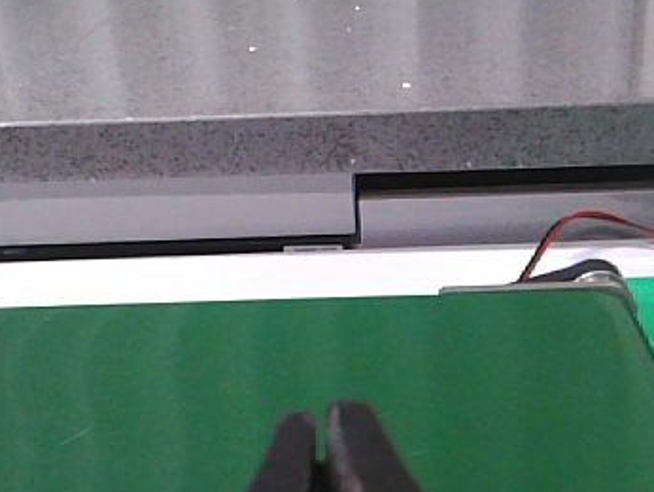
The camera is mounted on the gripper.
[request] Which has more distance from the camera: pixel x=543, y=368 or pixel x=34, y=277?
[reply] Pixel x=34, y=277, by depth.
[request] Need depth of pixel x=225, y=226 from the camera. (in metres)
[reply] Around 0.607 m.
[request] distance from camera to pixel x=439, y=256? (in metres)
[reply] 0.579 m from the camera.
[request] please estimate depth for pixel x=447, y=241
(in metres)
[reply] Looks like 0.601 m.
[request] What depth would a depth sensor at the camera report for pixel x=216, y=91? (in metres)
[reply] 0.598 m, roughly.
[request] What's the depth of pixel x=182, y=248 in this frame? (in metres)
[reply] I'd estimate 0.617 m.
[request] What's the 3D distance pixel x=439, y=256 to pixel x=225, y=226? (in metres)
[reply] Best guess: 0.140 m.
